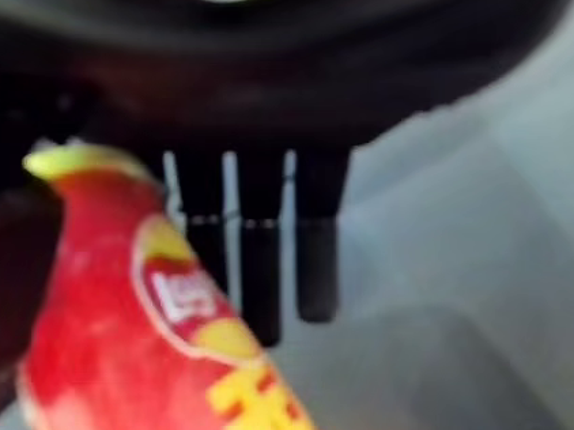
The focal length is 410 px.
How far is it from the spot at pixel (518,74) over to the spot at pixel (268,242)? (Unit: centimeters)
Close to 18.6 cm.
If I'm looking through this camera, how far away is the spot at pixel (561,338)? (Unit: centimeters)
I'd say 21.1 cm.
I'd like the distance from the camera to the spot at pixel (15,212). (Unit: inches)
2.3 in from the camera.
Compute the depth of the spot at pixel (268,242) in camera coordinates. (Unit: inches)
Its depth is about 5.1 in.
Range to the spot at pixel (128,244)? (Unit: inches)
It's roughly 3.4 in from the lens.
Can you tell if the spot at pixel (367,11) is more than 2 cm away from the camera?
Yes.
